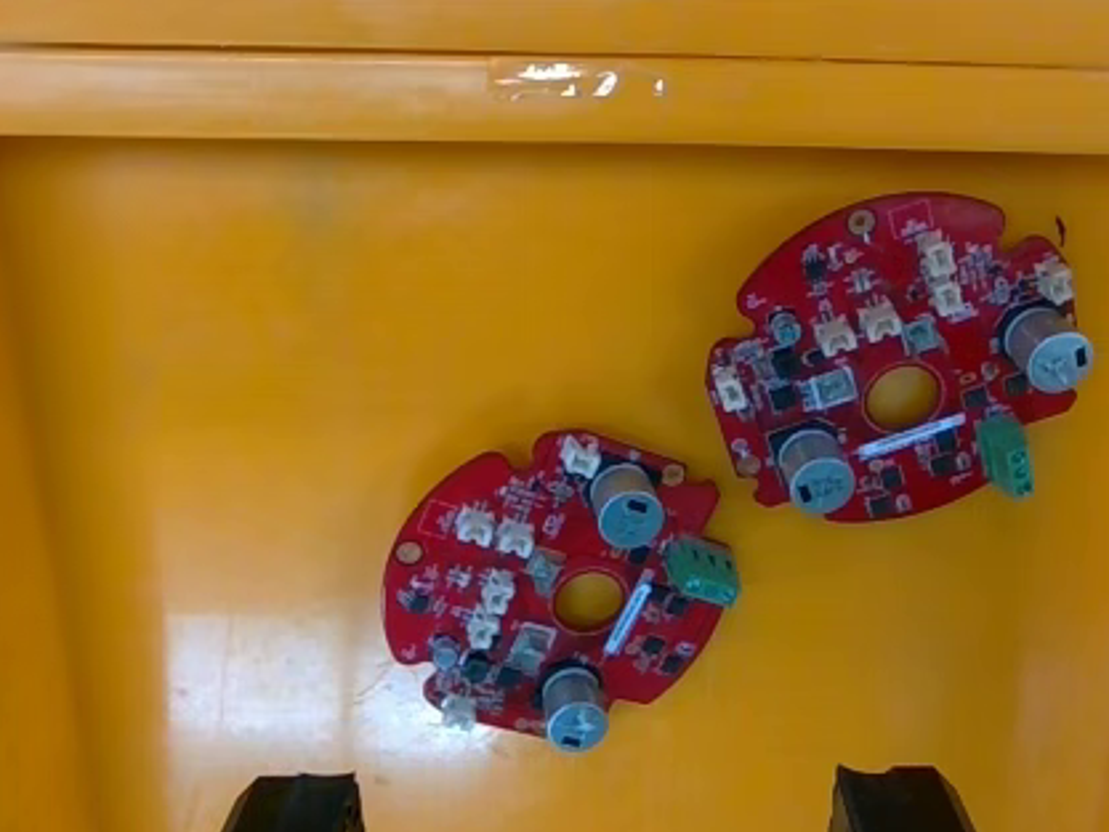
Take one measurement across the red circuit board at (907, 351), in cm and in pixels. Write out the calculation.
Physical span ≈ 8.8 cm
Endpoints: (720, 417), (1069, 295)
Apparent span = √((1069 − 720)² + (417 − 295)²) = 370 px
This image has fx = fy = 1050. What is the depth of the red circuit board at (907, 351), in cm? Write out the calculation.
Depth = focal length × physical span / apparent span = 1050 × 8.8 / 370 = 25.0 cm
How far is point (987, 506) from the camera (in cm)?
28.2
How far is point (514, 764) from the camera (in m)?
0.304
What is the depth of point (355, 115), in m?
0.183
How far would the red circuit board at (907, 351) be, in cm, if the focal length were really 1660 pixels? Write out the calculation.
Depth = focal length × physical span / apparent span = 1660 × 8.8 / 370 = 39.5 cm
